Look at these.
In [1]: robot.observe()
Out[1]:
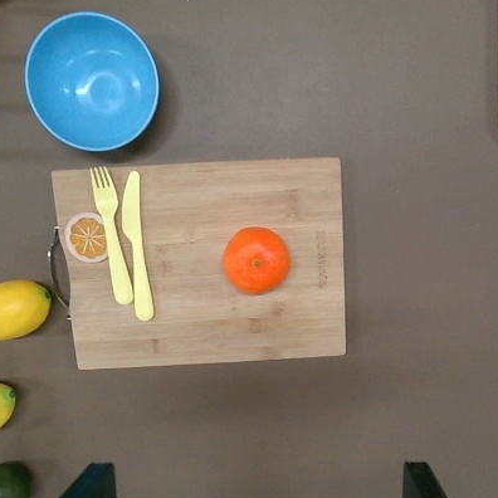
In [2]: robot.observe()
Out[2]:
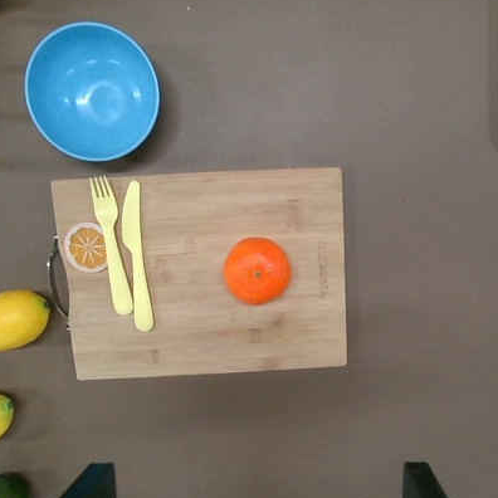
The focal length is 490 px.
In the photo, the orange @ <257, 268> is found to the left of the gripper.
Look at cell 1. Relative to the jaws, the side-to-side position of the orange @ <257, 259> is 0.03 m left.
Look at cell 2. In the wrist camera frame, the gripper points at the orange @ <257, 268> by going up.
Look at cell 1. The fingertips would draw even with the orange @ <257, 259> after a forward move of 0.36 m.
